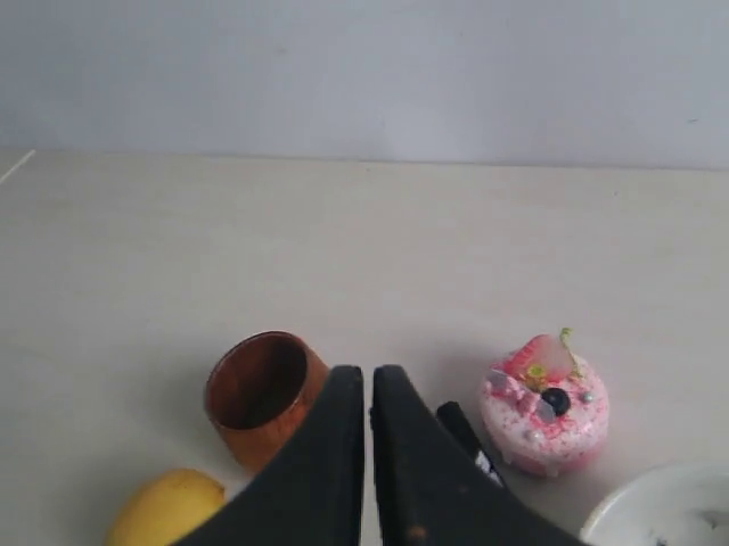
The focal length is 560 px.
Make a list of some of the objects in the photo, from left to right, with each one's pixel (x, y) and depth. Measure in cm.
yellow lemon: [171, 505], 31.4 cm
brown cup: [265, 386], 36.9 cm
pink cake: [545, 407], 30.7 cm
white plate: [682, 504], 25.8 cm

